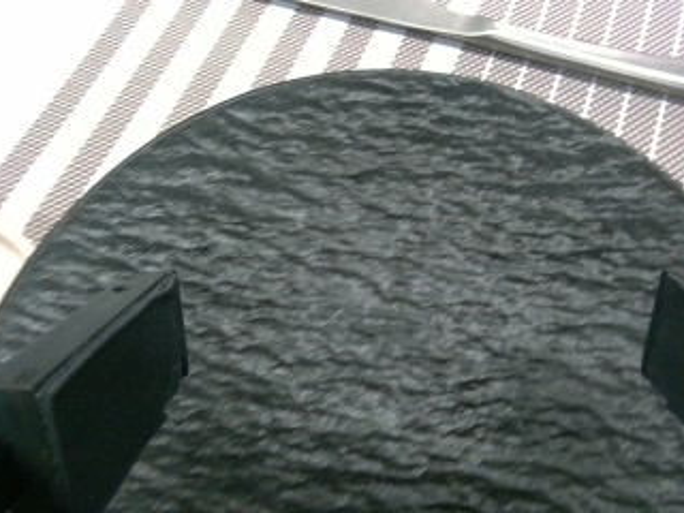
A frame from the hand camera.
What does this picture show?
A round, black, slate-like plate sits on a striped cloth or mat with a metal knife behind it, seen between two dark gripper fingers.
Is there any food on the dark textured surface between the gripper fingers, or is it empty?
It is empty, with no food on it.
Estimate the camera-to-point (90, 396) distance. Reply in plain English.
Somewhere near 6.5 cm.
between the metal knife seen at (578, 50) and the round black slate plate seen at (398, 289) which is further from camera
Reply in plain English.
The metal knife is deeper.
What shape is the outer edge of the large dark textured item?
Curved, like a circle
